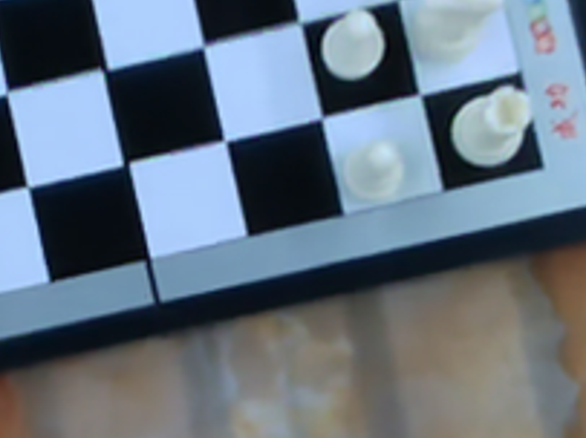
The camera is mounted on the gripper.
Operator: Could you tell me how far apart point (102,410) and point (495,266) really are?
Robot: approx. 9.8 centimeters
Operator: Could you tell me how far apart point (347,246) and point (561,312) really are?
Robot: approx. 5.5 centimeters
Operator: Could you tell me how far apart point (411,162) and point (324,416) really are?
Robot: approx. 6.2 centimeters
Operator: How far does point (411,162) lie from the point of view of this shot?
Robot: approx. 29.8 centimeters
